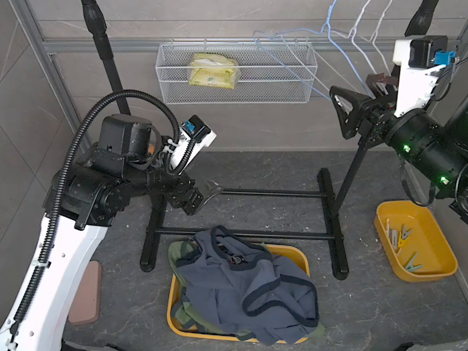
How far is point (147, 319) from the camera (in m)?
0.854
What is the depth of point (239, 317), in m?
0.710
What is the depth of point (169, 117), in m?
0.482
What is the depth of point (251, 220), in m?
1.047
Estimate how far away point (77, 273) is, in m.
0.406
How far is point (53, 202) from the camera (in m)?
0.396
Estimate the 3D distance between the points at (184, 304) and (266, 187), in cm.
49.3
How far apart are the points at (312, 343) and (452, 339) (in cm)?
35.2
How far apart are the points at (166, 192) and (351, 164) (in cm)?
52.2
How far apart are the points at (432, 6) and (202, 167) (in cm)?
82.4
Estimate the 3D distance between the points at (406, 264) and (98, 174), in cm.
88.1
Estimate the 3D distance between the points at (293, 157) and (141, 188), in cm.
82.0
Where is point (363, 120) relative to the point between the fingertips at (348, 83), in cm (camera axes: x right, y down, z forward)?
-0.4, 6.8, -6.3
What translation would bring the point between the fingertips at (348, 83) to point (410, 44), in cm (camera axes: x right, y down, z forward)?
2.8, -1.0, -11.9
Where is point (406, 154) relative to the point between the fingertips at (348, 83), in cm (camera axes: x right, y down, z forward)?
4.6, 11.4, -7.8
